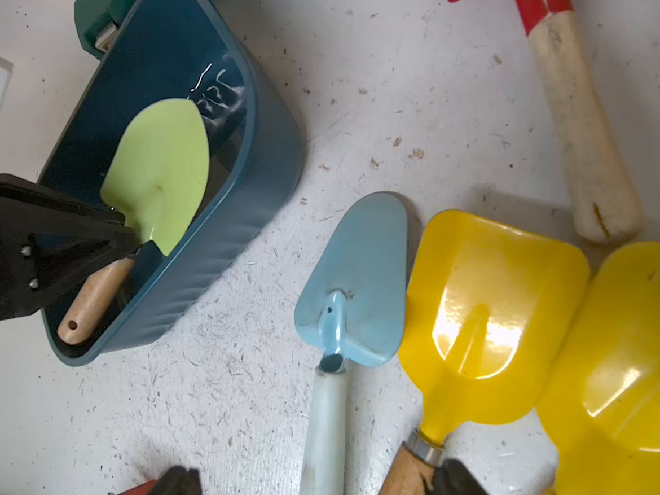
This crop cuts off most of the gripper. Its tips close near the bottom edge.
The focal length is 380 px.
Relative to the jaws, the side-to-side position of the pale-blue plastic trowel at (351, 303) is 2.2cm to the right.
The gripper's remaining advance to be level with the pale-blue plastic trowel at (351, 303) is 10.6cm.
